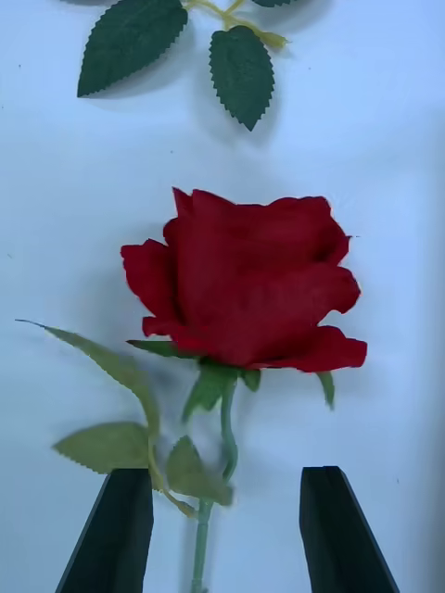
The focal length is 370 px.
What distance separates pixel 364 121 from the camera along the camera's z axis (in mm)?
163

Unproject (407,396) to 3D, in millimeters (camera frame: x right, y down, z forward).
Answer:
(90, 47, 171)

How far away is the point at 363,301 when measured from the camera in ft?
0.55

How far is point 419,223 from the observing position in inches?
6.51

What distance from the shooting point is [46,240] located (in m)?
0.17

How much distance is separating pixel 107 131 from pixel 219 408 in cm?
14.0

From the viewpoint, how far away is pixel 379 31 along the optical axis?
16.0 cm

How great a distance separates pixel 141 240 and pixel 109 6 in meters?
0.11

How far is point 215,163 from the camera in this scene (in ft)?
0.55

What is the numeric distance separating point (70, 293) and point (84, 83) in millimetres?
96

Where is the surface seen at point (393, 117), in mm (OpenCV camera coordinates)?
(79, -81, 162)

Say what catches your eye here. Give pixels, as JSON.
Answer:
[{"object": "bloom", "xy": [245, 287]}]

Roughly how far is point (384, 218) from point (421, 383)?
3.13 inches

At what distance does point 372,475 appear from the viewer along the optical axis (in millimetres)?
174

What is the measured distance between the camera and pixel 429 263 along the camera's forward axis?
0.546 feet
